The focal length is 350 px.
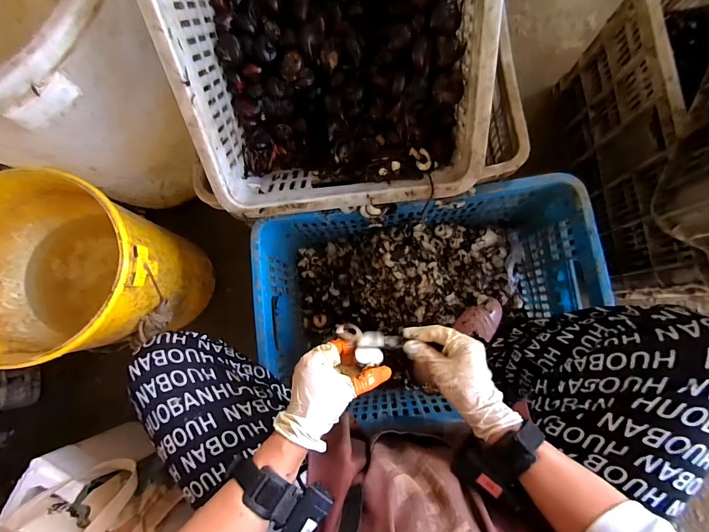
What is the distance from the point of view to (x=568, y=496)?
324 mm

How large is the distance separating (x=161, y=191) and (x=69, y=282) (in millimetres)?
274

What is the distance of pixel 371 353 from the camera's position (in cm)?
41.3

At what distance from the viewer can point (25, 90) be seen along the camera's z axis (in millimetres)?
383

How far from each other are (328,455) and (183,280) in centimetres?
43.8

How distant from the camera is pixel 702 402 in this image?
32.6cm

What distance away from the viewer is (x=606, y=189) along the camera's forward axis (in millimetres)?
667

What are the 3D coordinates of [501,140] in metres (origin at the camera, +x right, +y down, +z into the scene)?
(0.243, -0.206, 0.576)

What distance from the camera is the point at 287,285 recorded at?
2.172 ft

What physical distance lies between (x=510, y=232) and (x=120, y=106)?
0.703m

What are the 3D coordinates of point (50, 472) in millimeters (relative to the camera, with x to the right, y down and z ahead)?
(-494, 336, 569)

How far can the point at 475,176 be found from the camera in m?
0.460

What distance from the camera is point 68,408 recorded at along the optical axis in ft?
3.137

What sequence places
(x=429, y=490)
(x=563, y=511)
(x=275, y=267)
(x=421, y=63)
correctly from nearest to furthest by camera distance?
(x=563, y=511)
(x=429, y=490)
(x=421, y=63)
(x=275, y=267)

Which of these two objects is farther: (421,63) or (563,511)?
(421,63)

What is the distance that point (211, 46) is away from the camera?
46.3cm

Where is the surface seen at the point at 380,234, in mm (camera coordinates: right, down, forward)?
(49, -57, 646)

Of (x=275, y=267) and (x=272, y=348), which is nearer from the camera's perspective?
(x=272, y=348)

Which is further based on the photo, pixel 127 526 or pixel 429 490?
pixel 127 526

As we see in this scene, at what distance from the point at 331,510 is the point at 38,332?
63.7 centimetres

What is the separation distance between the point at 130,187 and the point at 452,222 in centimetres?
63.1

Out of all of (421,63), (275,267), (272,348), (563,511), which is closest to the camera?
(563,511)

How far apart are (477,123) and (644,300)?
2.054 feet
